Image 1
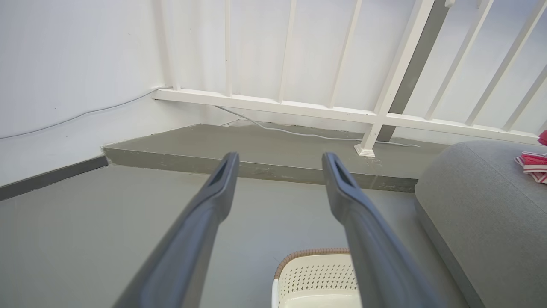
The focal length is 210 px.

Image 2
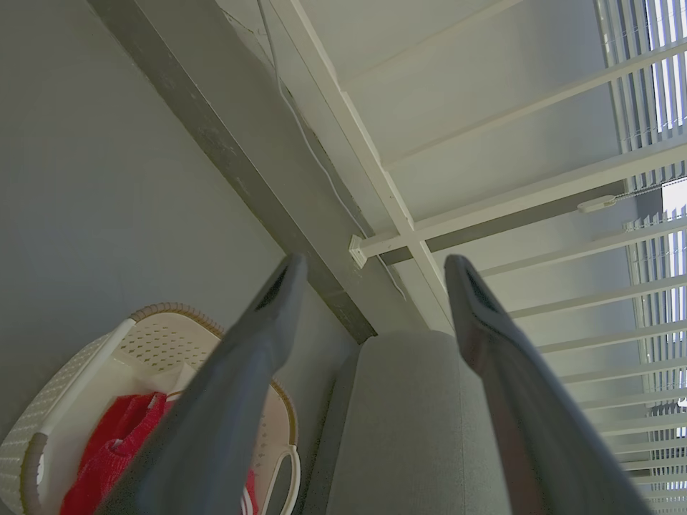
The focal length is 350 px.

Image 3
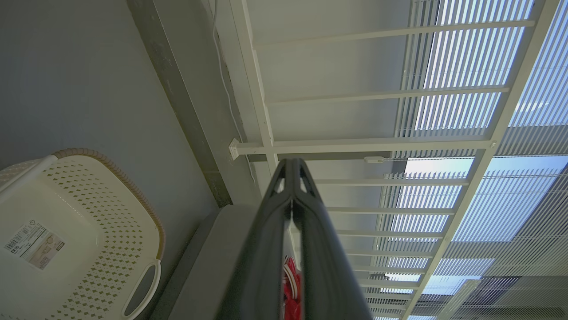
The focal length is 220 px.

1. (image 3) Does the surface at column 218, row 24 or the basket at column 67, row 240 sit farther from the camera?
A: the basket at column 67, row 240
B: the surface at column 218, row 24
B: the surface at column 218, row 24
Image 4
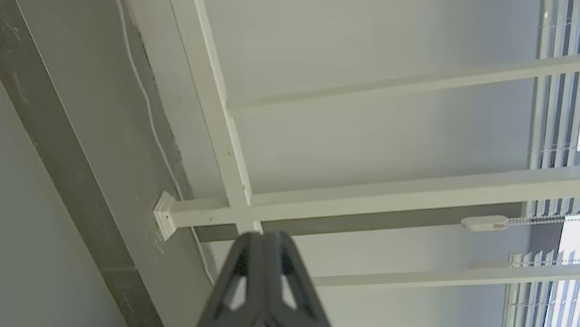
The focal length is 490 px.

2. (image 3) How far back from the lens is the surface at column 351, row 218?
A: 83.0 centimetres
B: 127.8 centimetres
B: 127.8 centimetres
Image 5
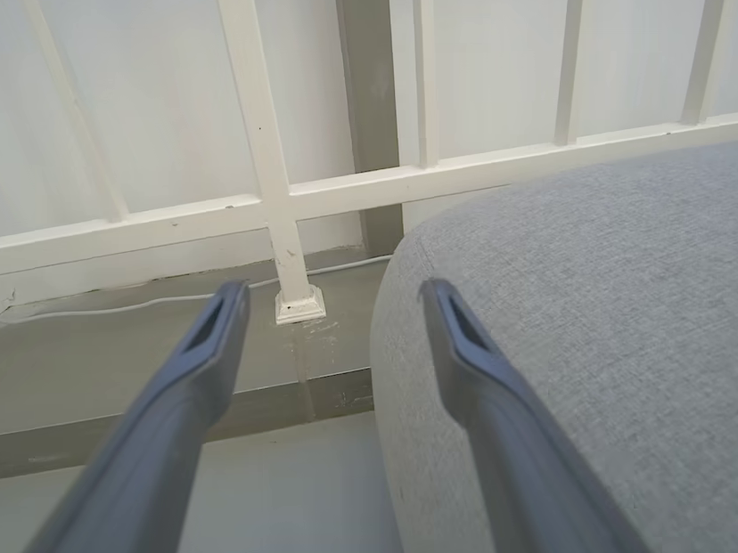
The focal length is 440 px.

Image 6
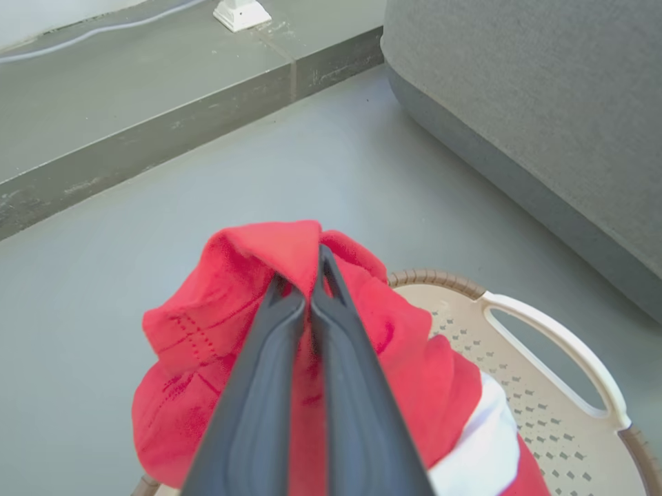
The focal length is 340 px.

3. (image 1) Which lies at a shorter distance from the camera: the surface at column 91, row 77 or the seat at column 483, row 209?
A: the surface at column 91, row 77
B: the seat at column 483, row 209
B: the seat at column 483, row 209
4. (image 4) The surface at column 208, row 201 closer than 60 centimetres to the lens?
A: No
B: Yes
A: No
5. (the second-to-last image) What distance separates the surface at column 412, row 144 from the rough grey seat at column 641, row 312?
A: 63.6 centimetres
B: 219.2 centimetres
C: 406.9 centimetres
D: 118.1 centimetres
A: 63.6 centimetres
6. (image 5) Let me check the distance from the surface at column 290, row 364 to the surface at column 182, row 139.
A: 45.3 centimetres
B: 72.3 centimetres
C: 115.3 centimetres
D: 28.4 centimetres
A: 45.3 centimetres
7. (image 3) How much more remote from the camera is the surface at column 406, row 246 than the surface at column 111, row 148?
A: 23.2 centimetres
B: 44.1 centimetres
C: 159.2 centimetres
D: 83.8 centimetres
D: 83.8 centimetres
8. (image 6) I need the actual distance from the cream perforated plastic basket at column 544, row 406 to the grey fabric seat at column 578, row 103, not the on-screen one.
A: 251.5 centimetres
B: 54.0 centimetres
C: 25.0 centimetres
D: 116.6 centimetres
C: 25.0 centimetres
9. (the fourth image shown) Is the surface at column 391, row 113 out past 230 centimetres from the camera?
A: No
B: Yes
A: No
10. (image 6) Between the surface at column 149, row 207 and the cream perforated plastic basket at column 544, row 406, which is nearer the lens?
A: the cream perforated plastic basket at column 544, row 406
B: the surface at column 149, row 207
A: the cream perforated plastic basket at column 544, row 406
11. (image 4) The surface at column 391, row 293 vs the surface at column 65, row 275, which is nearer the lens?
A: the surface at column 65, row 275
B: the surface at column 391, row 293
A: the surface at column 65, row 275
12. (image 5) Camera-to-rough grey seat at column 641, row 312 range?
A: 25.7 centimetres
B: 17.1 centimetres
B: 17.1 centimetres
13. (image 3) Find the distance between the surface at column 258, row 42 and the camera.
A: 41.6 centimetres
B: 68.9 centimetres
B: 68.9 centimetres
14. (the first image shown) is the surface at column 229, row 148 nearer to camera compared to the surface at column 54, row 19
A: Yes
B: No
B: No
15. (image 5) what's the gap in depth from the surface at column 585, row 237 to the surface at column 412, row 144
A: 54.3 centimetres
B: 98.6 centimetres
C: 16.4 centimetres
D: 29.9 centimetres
A: 54.3 centimetres
